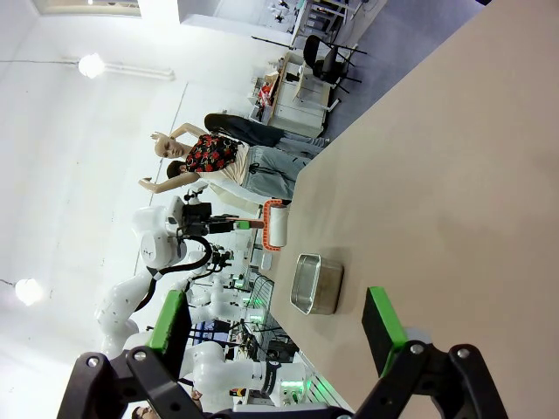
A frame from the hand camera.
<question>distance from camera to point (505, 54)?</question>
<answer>Maybe 0.276 metres.</answer>
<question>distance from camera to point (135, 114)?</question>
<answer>Maybe 4.064 metres.</answer>
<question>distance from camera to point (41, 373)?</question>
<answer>Maybe 3.299 metres.</answer>
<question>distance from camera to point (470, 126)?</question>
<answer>Maybe 0.340 metres.</answer>
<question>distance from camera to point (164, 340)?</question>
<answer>Maybe 0.104 metres.</answer>
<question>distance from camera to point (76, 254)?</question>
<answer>Maybe 3.728 metres.</answer>
